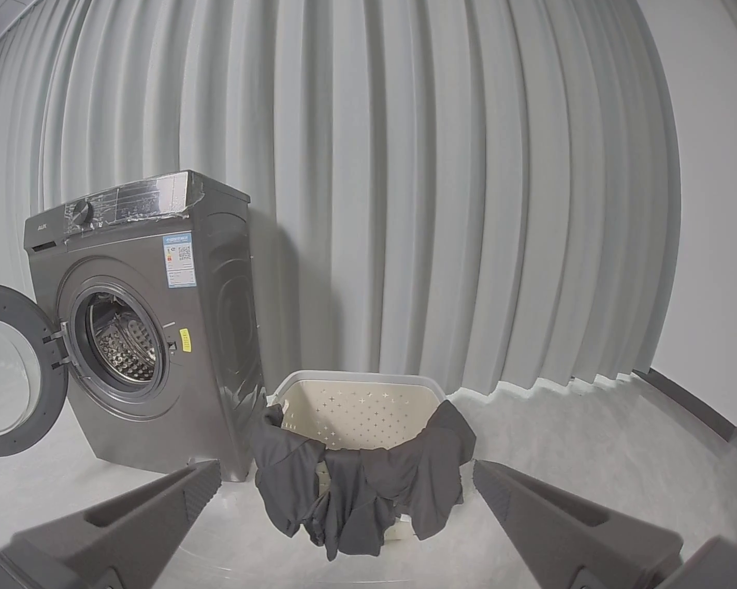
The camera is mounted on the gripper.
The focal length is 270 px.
<question>camera-to-basket at pixel [360, 414] minus camera-to-clothes at pixel [357, 495]? Use a full sentence.</question>
<answer>The additional distance from the camera to the basket at pixel [360, 414], beyond the clothes at pixel [357, 495], is 27.7cm.</answer>
<question>Pixel [586, 373] nearer to the lens than pixel [518, 253]? Yes or no?</question>
<answer>No</answer>
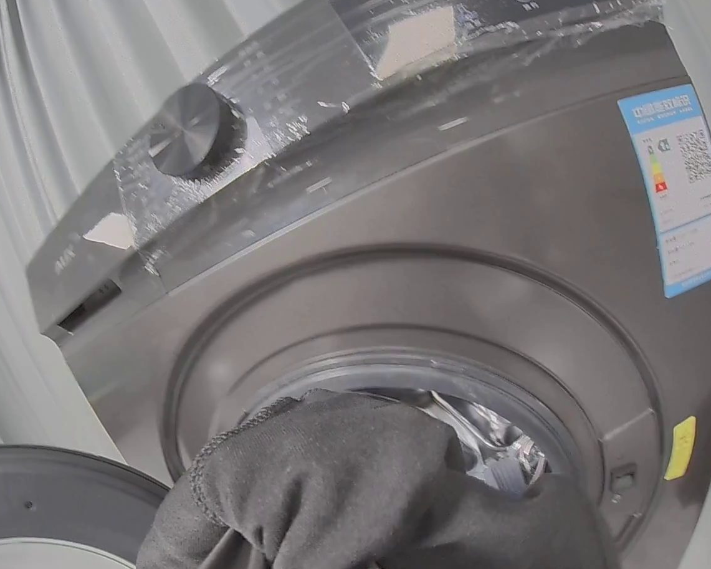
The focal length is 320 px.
<question>camera-to-pixel [164, 283] minus camera-to-pixel [395, 110]? Use a full sentence.</question>
<answer>The additional distance from the camera to pixel [164, 283], beyond pixel [395, 110], is 5.0cm.</answer>
<question>The garment at pixel [382, 493] nearer to the lens than pixel [454, 137]? Yes or no?</question>
<answer>Yes</answer>
